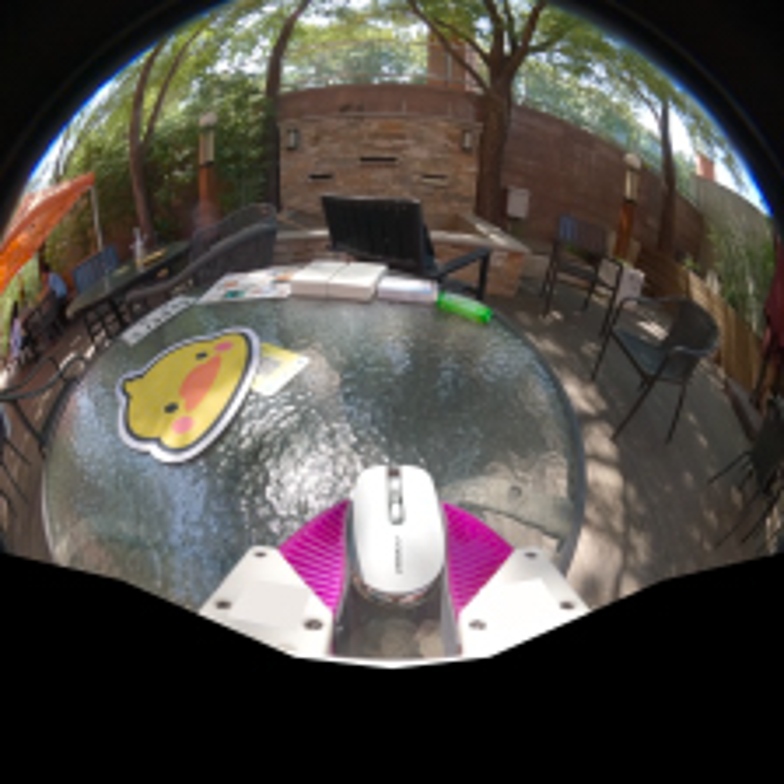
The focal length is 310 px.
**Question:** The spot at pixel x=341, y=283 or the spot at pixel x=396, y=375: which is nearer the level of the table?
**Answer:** The spot at pixel x=396, y=375.

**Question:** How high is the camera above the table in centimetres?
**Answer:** Approx. 22.0 centimeters.

